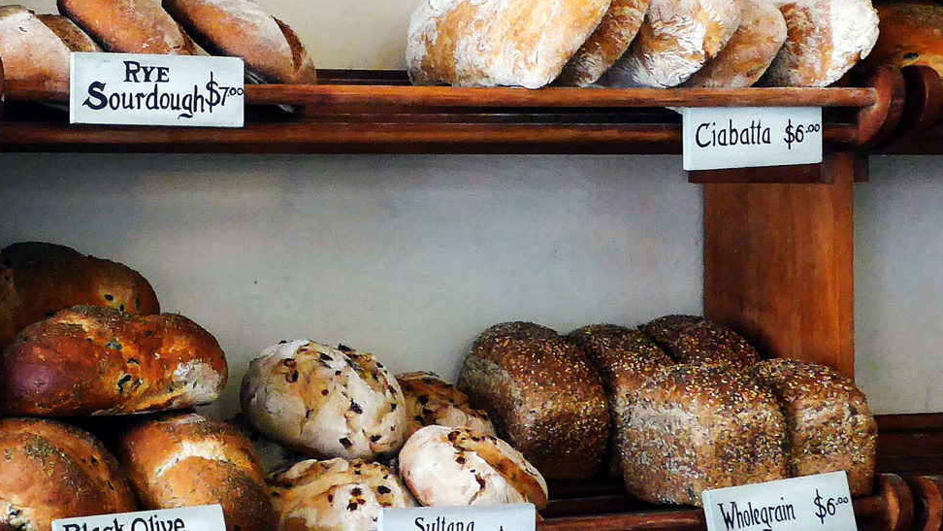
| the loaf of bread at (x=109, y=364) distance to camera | 1839mm. |
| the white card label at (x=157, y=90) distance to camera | 1791mm. |
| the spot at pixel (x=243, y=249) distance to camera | 2325mm. |
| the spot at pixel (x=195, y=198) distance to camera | 2297mm. |
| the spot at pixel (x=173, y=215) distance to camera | 2290mm. |
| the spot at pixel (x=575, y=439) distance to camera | 2233mm. |
